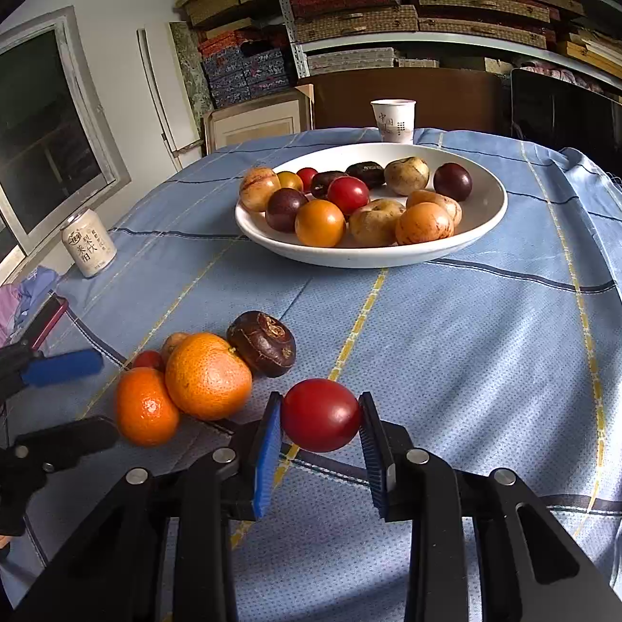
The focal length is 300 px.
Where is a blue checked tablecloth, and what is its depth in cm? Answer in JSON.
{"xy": [487, 358], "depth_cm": 14.8}
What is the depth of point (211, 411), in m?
0.13
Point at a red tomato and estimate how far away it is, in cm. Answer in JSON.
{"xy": [320, 414], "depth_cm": 10.9}
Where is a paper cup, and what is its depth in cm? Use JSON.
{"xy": [394, 120], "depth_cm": 36.7}
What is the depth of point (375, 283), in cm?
20.5
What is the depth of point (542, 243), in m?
0.20
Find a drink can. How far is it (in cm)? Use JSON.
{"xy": [88, 243], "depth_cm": 29.1}
